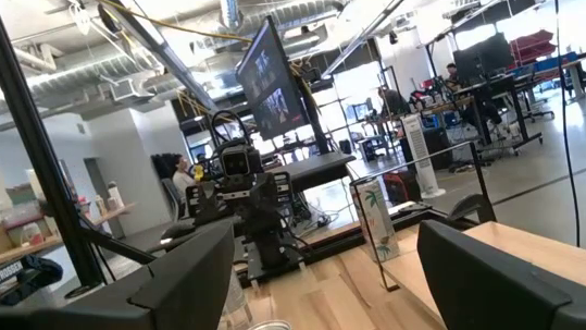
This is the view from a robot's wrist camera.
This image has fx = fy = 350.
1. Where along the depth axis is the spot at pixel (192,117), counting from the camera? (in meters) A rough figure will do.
5.19 meters
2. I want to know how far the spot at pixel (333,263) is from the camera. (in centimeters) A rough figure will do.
73 centimeters
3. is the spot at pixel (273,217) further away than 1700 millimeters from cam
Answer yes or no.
no
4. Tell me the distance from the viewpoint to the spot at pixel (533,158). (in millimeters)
3955 millimeters
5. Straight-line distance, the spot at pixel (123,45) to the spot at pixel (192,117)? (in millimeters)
1476 millimeters
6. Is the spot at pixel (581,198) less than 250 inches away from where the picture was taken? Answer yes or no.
yes
